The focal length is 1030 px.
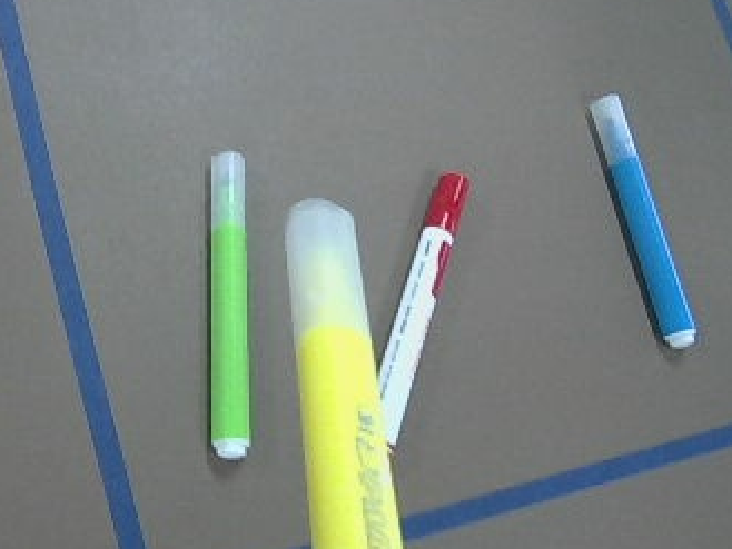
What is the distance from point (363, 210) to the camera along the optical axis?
486 millimetres

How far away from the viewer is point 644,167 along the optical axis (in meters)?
0.55

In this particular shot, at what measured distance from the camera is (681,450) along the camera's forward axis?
503 mm

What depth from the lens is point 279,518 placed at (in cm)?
42.4

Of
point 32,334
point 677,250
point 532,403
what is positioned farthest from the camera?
point 677,250

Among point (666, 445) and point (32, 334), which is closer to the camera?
point (32, 334)

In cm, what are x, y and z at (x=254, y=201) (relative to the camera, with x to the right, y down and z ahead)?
(-5.1, -3.3, 46.9)

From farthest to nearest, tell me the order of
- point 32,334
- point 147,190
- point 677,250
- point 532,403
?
point 677,250 > point 532,403 > point 147,190 > point 32,334

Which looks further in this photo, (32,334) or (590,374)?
(590,374)

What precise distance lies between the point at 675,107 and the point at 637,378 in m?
0.16

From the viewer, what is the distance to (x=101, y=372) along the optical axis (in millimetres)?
419

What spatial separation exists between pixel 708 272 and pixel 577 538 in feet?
0.54

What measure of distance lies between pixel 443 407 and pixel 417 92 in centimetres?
16.0

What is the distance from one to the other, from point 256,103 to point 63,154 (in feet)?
0.31

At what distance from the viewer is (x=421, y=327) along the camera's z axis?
0.46 metres

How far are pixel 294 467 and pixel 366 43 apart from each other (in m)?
0.22

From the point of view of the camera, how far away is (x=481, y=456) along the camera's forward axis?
1.527 feet

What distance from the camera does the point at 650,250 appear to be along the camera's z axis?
522 millimetres

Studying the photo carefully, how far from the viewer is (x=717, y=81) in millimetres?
592

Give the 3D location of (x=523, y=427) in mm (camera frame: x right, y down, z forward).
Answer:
(72, 71, 478)

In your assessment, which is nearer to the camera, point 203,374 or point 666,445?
point 203,374

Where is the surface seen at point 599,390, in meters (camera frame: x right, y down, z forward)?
(0.111, 0.055, 0.498)
